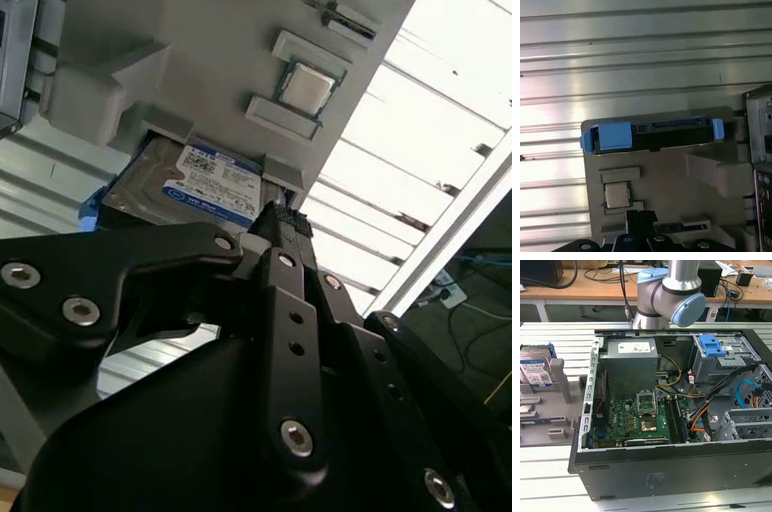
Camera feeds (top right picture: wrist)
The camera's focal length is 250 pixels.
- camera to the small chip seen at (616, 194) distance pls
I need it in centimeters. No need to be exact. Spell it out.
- Thirty-four centimetres
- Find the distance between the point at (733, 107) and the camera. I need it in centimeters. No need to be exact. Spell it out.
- Thirty-eight centimetres
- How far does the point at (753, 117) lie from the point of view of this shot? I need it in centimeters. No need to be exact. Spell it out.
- Thirty-seven centimetres
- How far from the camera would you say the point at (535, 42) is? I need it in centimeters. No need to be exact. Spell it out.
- Thirty-five centimetres
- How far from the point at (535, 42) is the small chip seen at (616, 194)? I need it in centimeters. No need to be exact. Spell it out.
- Twenty-five centimetres
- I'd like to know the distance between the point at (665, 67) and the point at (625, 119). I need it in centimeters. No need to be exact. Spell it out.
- Ten centimetres
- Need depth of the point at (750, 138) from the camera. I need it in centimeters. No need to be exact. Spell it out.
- Thirty-seven centimetres
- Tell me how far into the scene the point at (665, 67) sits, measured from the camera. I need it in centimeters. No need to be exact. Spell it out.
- Thirty-seven centimetres
